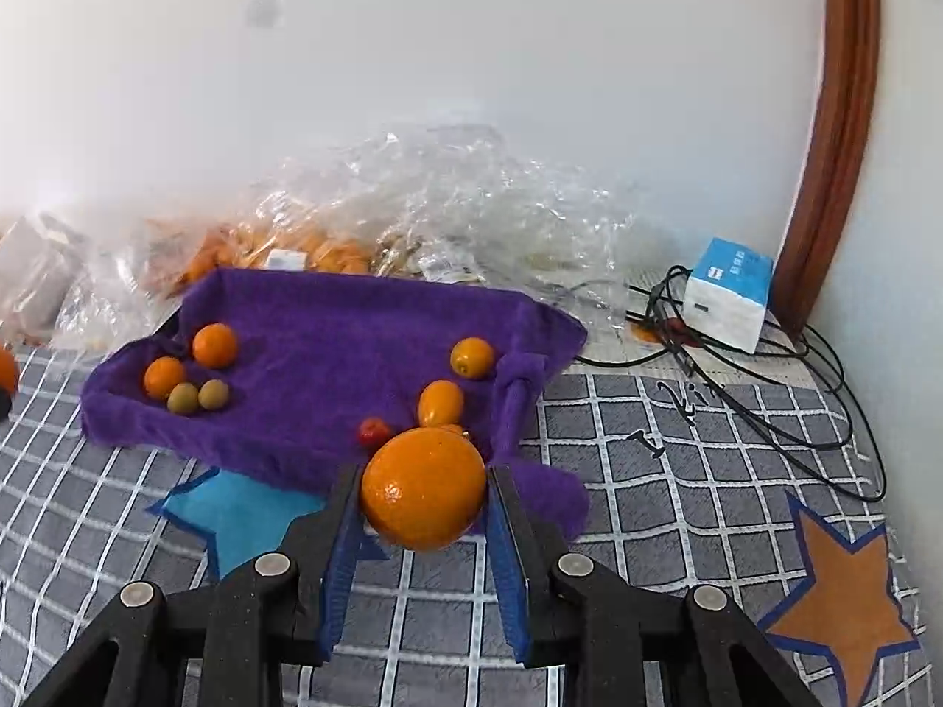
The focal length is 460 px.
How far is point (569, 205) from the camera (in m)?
0.410
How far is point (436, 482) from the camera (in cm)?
10.4
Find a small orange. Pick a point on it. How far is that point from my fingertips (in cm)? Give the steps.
Where the fingertips would meet: pixel (427, 487), depth: about 12.9 cm
Small orange: pixel (424, 479), depth: about 10.5 cm
Ahead = object depth - fingertip depth = 10.5 - 12.9 = -2.4 cm
Right of the fingertips: about -0.1 cm
Down from the fingertips: about -0.9 cm
Distance = sqrt(ahead^2 + right^2 + down^2) = sqrt((-2.4)^2 + (-0.1)^2 + (-0.9)^2) = 2.6 cm
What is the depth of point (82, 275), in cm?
43.4
